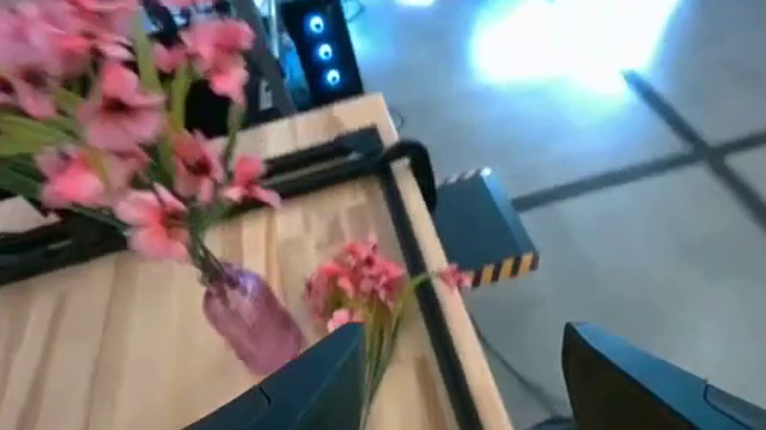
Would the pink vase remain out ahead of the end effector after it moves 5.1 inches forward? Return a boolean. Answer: True
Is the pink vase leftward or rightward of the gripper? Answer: Left.
